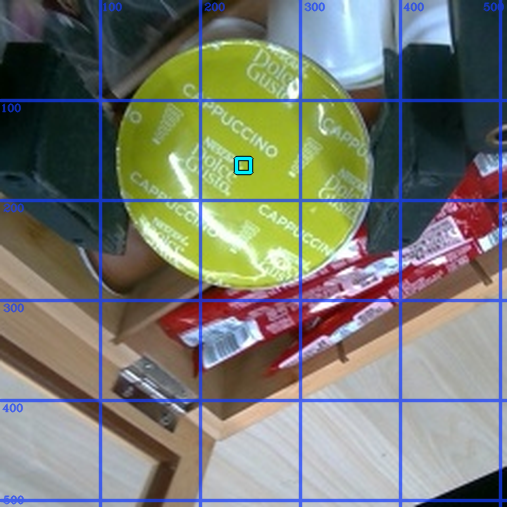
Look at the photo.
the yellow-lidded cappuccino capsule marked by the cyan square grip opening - 4.7 centimetres
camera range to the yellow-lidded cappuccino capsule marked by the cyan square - 8.4 centimetres
